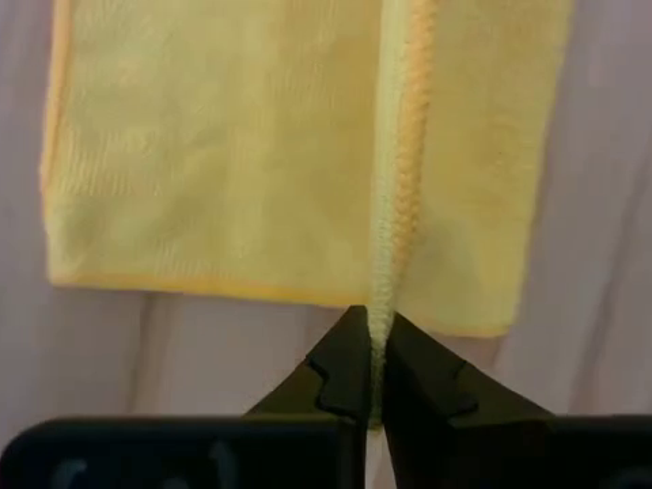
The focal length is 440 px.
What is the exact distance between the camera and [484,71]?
6.33 inches

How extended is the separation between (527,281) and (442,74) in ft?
0.310

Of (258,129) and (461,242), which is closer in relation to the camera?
(258,129)

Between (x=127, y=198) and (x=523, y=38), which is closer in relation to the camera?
(x=127, y=198)

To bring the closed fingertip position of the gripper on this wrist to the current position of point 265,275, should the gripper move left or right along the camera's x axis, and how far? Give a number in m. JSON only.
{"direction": "left", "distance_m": 0.033}

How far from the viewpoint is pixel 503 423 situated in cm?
4.2

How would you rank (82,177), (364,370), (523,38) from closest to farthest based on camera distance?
(364,370), (82,177), (523,38)

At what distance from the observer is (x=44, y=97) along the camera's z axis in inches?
5.37

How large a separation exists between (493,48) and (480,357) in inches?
4.90

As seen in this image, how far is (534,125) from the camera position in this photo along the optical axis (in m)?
0.170

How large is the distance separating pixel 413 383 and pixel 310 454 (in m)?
0.037

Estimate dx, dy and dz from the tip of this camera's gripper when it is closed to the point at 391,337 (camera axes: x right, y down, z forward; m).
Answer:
(0.001, -0.002, -0.024)

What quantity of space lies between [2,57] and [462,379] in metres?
0.155

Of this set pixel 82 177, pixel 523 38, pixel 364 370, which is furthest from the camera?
pixel 523 38

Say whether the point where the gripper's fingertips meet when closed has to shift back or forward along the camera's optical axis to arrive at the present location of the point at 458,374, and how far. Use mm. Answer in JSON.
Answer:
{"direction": "back", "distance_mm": 40}

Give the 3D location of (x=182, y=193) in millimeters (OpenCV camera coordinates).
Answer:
(-47, -17, 146)

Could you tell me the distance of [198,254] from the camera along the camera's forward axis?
151 mm

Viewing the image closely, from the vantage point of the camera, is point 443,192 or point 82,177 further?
point 443,192

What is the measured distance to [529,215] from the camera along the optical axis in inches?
6.92

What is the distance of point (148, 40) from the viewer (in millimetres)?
136

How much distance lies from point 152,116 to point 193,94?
0.015 metres

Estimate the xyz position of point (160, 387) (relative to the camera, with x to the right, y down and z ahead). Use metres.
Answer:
(-0.060, 0.052, 0.160)

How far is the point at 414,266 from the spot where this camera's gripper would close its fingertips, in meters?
0.063

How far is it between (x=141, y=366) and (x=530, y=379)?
0.540ft

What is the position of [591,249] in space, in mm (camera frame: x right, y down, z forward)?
(118, 2, 192)

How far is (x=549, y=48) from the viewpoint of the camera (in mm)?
167

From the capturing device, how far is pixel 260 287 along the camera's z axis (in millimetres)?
157
